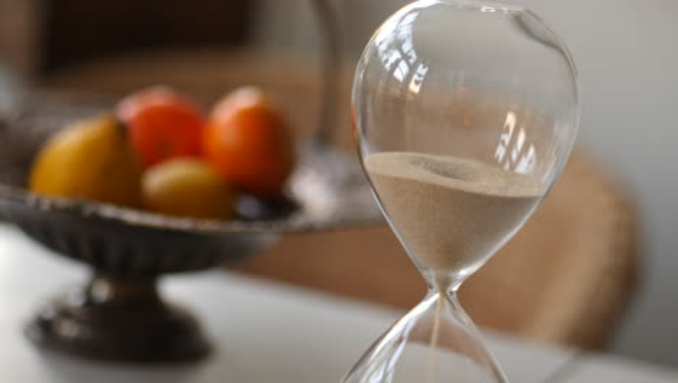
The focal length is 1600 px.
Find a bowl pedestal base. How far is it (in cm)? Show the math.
Location: (119, 324)
Edges: (34, 318), (202, 332)
Size in the image = sqrt((202 - 34)^2 + (332 - 318)^2) = 169 px
Actual size: about 10.7 cm
Depth = focal length * actual size / size in the image = 1600 * 10.7 / 169 = 101.3 cm
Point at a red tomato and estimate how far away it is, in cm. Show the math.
Location: (249, 142)
Edges: (229, 95), (273, 196)
Size in the image = sqrt((273 - 229)^2 + (196 - 95)^2) = 110 px
Actual size: about 7.3 cm
Depth = focal length * actual size / size in the image = 1600 * 7.3 / 110 = 106.2 cm
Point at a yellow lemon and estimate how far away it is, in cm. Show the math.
Location: (89, 164)
Edges: (34, 163), (139, 166)
Size in the image = sqrt((139 - 34)^2 + (166 - 163)^2) = 105 px
Actual size: about 6.4 cm
Depth = focal length * actual size / size in the image = 1600 * 6.4 / 105 = 97.5 cm
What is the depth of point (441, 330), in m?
0.783
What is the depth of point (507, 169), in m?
0.761
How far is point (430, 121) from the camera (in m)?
0.759
